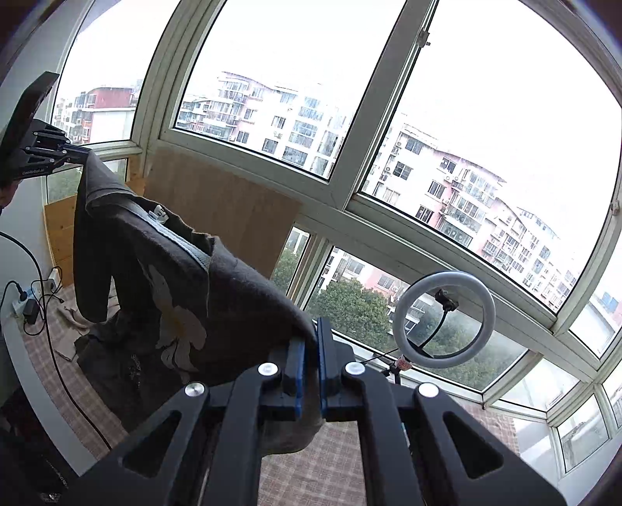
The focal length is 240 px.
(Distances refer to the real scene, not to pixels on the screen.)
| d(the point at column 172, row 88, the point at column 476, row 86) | 890mm |
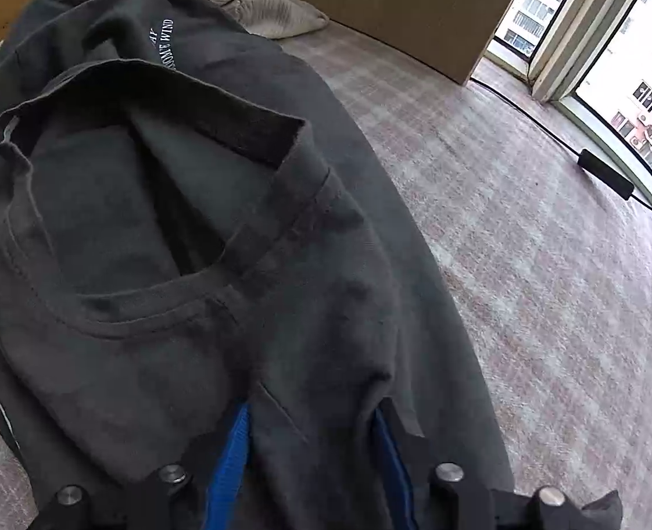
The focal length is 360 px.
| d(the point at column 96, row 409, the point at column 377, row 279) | 116mm |
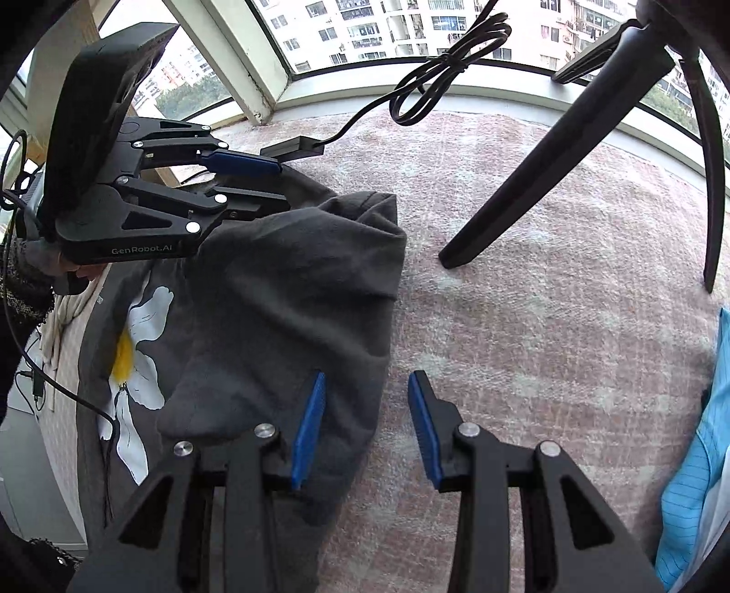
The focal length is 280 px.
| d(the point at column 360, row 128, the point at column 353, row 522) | 262mm |
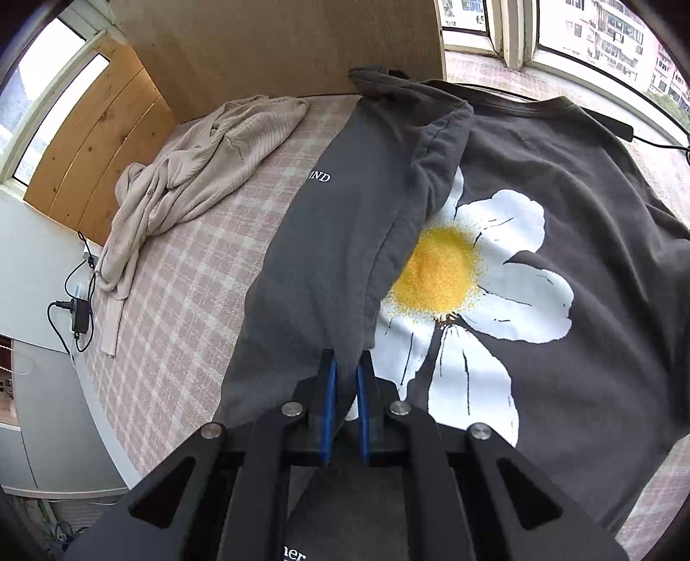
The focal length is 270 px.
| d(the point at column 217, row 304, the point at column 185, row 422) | 119mm |
